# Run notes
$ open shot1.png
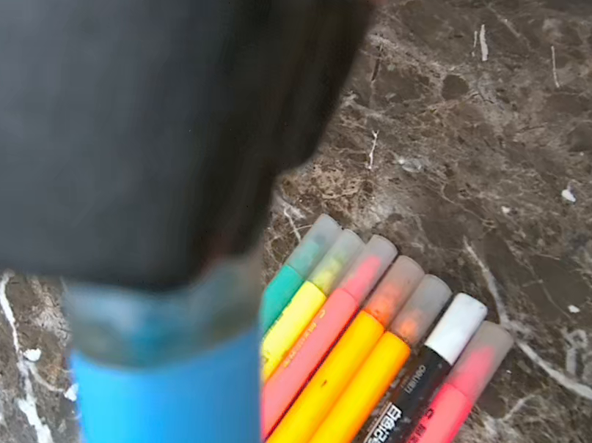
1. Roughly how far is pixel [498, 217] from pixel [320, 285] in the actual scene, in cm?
~10.2cm
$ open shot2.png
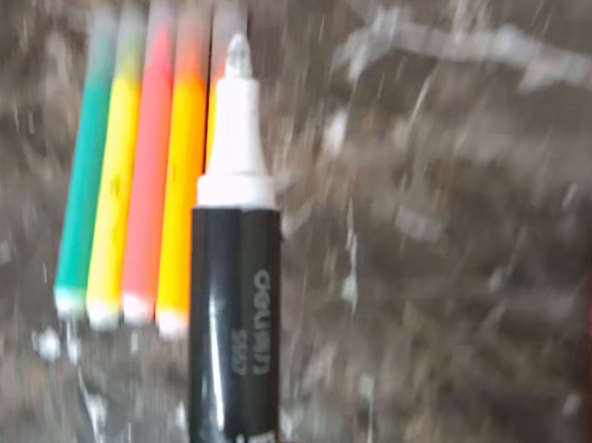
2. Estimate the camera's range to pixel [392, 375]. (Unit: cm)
~17.7cm
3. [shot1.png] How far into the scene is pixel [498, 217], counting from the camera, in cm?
~28.6cm
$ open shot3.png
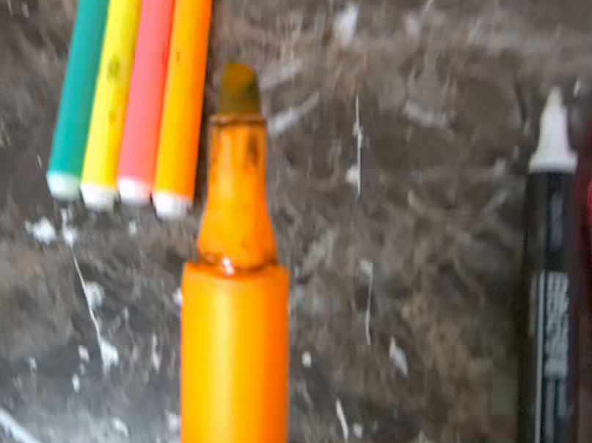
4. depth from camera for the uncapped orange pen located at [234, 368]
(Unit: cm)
~6.8cm
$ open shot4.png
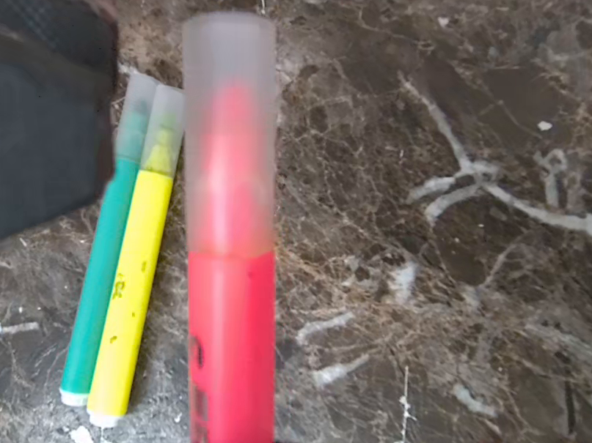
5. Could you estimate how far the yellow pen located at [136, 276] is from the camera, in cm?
~19.7cm
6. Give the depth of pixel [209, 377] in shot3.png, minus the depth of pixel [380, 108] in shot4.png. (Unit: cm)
-13.9cm
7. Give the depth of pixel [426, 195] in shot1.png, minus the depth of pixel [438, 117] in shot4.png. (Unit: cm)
9.1cm
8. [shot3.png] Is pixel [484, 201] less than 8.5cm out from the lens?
no
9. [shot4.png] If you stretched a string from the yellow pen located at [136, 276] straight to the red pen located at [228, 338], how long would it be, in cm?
~13.0cm
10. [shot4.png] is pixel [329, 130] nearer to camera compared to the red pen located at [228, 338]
no
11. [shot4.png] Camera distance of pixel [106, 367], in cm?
~19.3cm
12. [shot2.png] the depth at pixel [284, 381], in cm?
~18.4cm
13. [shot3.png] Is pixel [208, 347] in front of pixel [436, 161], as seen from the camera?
yes
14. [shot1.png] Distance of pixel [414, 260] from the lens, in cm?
~28.5cm
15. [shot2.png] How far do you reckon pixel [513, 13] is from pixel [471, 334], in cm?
~11.6cm
